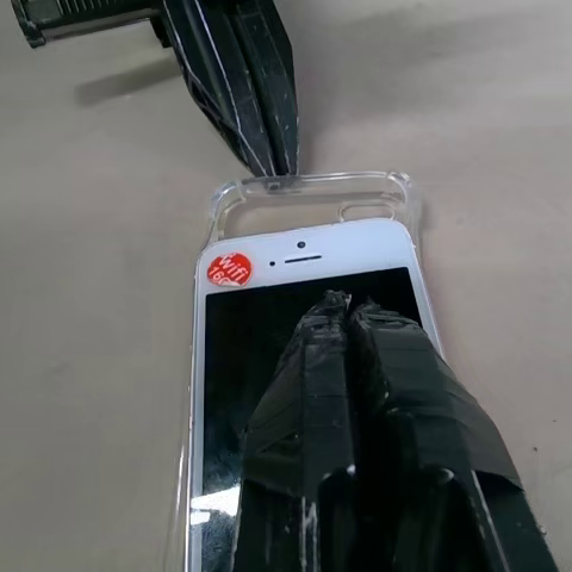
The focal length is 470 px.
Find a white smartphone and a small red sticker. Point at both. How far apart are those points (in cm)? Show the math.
White smartphone: pixel (257, 283), depth ≈ 12.2 cm
Small red sticker: pixel (230, 268), depth ≈ 12.4 cm
Offset in the image plane ≈ 0.8 cm
Depth offset = 12.4 - 12.2 = 0.2 cm
Distance = sqrt(offset in the image plane^2 + depth offset^2) = sqrt(0.8^2 + 0.2^2) = 0.8 cm
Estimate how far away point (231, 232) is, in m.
0.137
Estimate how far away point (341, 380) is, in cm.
6.7
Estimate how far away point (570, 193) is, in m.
0.131
